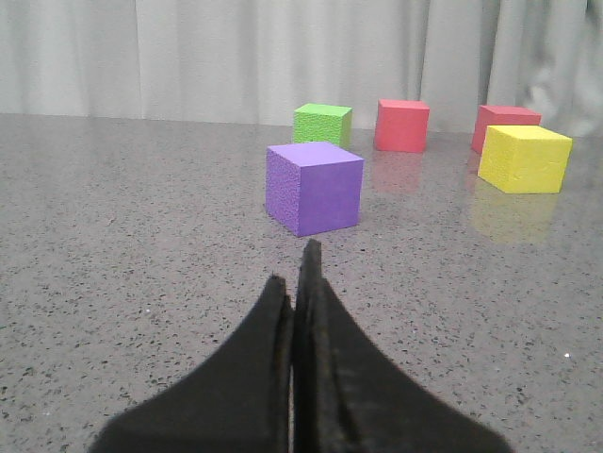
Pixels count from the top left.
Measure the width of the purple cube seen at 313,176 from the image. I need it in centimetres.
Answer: 8.2 cm
